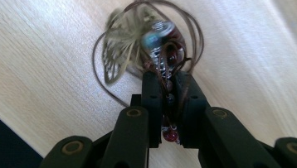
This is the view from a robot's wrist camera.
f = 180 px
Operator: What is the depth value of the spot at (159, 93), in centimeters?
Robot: It's 7.8 centimeters away.
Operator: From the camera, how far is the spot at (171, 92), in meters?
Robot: Roughly 0.089 meters from the viewpoint.
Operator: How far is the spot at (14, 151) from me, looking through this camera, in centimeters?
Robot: 12.8 centimeters or so.
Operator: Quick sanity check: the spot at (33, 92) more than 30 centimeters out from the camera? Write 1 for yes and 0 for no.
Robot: 0
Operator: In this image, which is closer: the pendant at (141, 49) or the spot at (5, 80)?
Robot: The pendant at (141, 49) is closer to the camera.
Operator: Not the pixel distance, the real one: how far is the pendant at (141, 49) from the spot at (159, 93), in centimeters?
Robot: 2.6 centimeters or so.
